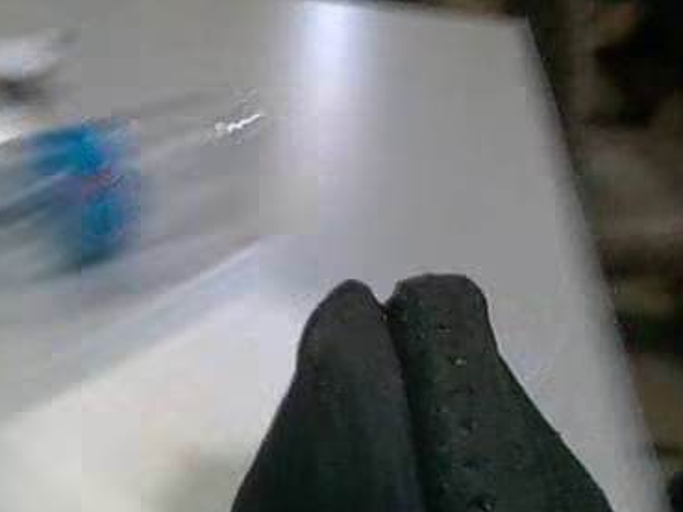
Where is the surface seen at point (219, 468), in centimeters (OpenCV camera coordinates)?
(-3.5, 6.0, 21.0)

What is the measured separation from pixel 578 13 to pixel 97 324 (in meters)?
0.82

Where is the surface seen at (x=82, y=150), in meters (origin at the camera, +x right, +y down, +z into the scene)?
(-0.095, -0.038, 0.271)

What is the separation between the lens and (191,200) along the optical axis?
31.0cm

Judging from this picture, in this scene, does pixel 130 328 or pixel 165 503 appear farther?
pixel 130 328

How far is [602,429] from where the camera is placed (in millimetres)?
245

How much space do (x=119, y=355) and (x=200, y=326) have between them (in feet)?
0.10

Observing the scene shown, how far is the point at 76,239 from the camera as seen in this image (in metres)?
0.27

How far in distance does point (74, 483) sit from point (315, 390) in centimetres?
15.2

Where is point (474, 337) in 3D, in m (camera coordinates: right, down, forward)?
(0.014, 0.009, 0.079)

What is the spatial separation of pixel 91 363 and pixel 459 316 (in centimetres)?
18.8

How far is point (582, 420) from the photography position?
247 mm

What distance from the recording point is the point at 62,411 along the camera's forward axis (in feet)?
0.73

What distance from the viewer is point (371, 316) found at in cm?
8.4

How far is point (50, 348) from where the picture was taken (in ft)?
0.81

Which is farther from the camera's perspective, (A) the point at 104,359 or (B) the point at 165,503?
(A) the point at 104,359

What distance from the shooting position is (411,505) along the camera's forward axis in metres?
0.06

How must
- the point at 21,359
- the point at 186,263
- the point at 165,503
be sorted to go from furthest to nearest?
the point at 186,263
the point at 21,359
the point at 165,503

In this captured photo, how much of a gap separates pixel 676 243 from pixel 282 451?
1.04m

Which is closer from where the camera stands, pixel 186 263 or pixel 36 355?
pixel 36 355

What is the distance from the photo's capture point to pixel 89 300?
269 mm

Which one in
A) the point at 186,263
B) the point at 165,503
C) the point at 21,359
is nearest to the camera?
the point at 165,503

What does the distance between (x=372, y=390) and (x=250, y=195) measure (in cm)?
28.5
